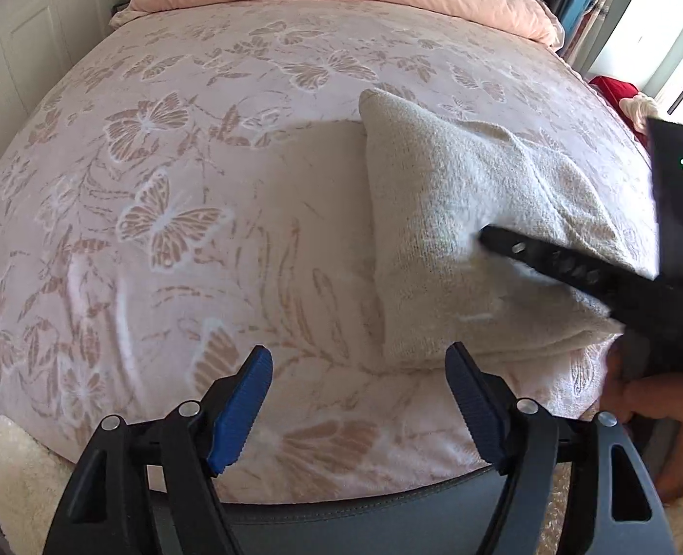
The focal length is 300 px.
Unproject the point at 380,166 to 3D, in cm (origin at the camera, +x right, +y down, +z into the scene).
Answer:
(3.1, -9.1, 23.2)

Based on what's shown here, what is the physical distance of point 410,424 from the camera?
0.644ft

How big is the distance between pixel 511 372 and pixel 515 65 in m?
0.845

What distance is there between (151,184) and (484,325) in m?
0.315

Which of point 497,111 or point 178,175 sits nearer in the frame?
point 178,175

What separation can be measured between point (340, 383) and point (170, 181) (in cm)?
23.8

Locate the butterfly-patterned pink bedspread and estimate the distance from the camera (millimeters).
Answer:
(172, 204), 235 millimeters

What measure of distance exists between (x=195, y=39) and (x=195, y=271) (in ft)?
1.836

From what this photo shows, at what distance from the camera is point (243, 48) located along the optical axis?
0.401 m

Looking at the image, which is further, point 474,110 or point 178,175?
point 474,110

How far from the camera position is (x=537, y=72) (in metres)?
0.612

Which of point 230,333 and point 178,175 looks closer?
point 230,333

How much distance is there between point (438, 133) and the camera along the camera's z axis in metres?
0.228

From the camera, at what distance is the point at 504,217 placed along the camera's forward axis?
0.672ft

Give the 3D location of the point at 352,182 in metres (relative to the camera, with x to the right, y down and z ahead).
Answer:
(0.010, -0.089, 0.270)

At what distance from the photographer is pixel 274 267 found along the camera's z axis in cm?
22.5

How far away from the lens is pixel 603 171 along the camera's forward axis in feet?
1.349

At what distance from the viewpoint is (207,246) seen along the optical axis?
223 millimetres
